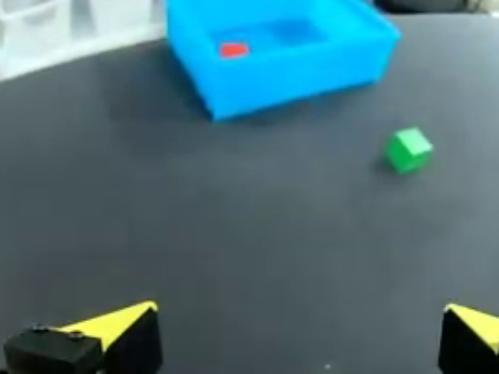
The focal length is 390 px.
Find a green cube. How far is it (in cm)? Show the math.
Location: (407, 150)
Edges: (389, 168), (423, 134)
Size in the image = sqrt((423 - 389)^2 + (168 - 134)^2) = 48 px
Real size: about 4.8 cm
Depth = focal length * real size / size in the image = 390 * 4.8 / 48 = 39.0 cm
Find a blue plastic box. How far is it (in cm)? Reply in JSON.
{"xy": [302, 69], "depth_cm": 38.2}
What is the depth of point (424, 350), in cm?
25.9
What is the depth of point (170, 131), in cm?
35.0
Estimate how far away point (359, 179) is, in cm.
36.0
